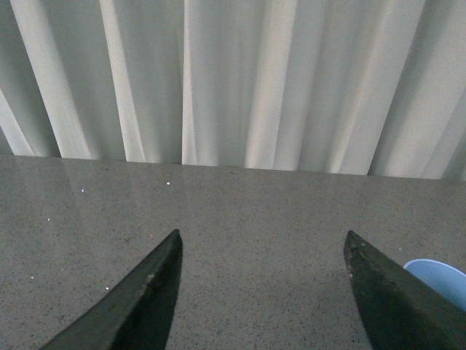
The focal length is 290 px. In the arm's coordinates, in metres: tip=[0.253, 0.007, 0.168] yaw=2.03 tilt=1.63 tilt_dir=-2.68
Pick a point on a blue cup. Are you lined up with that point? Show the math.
Blue cup: pixel (442, 277)
Spot straight below the gripper: below the picture
Gap right in the picture: about 0.219 m
Gap up in the picture: about 0.145 m
Picture right, in the arm's axes = (cos(yaw), sin(yaw)) = (cos(2.03), sin(2.03)) = (-0.443, 0.896)
Picture up, in the arm's axes = (-sin(yaw), cos(yaw)) = (-0.896, -0.443)
Move = gap right * picture right + gap up * picture up = 0.219 * (-0.443, 0.896) + 0.145 * (-0.896, -0.443) = (-0.227, 0.132) m
Goal = tip + move = (0.253, 0.007) + (-0.227, 0.132) = (0.026, 0.139) m
Length of the move = sqrt((-0.227)^2 + 0.132^2) = 0.263 m
Lined up (within 0.02 m)? 0.263 >= 0.02, so no
